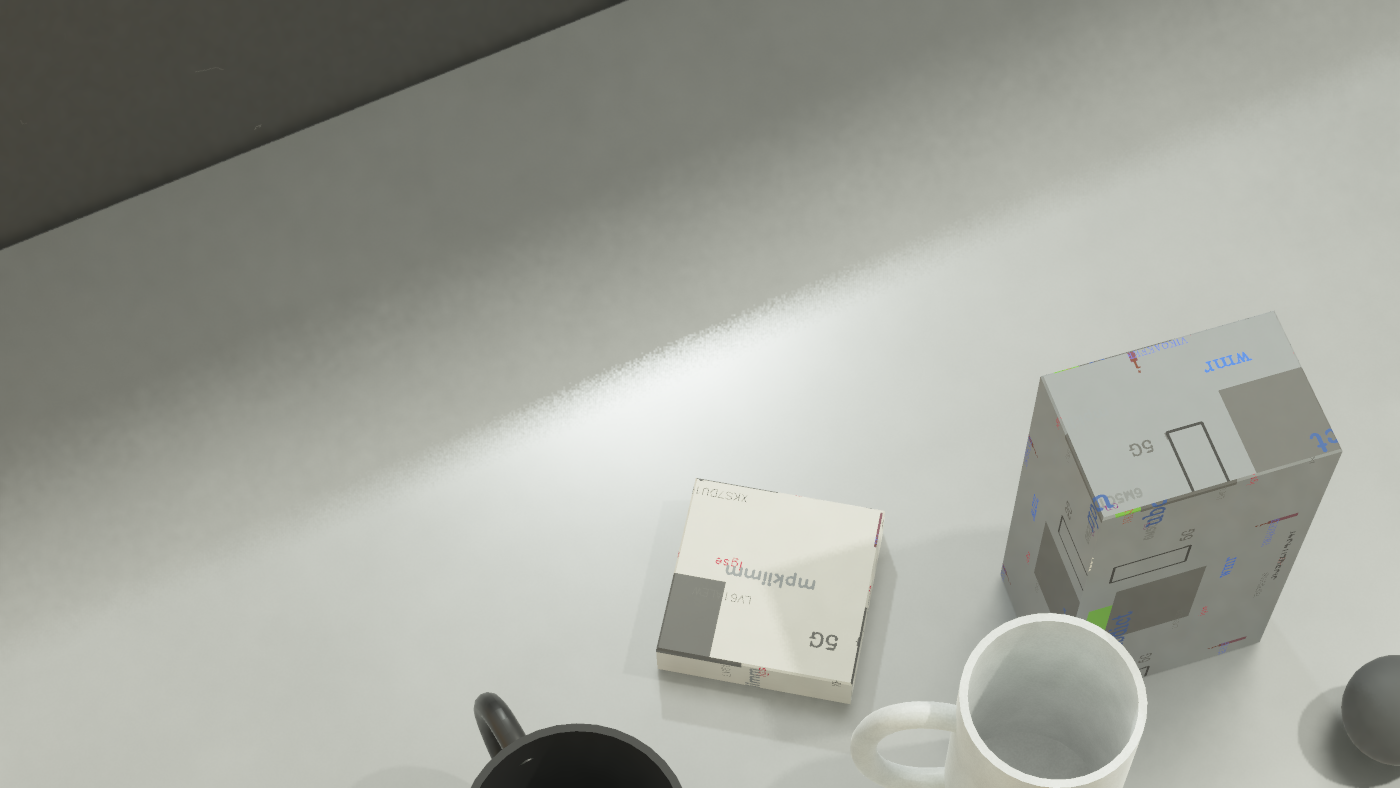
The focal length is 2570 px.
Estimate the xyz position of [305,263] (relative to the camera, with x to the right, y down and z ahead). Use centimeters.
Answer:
(-17.3, -5.7, 113.1)

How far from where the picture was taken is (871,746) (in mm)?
941

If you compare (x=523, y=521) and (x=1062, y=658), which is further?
(x=523, y=521)

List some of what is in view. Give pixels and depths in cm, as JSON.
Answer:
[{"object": "mug", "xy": [1024, 713], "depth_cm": 99.8}]

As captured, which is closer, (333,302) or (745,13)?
(333,302)

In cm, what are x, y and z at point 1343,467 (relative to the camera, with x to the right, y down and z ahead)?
(26.9, 3.1, 107.4)

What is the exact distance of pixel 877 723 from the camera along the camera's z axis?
3.044 feet

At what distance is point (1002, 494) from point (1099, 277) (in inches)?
4.56

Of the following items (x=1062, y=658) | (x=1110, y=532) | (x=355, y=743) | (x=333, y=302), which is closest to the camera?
(x=1110, y=532)

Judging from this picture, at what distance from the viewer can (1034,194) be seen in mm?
1142

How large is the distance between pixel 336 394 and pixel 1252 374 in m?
0.400

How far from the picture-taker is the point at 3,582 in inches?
41.68

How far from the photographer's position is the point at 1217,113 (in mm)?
1161

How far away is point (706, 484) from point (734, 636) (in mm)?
68

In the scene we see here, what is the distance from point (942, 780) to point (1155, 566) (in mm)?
121

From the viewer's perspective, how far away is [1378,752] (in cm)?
98.7

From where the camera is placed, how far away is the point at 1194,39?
3.875ft

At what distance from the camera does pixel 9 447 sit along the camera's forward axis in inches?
42.88
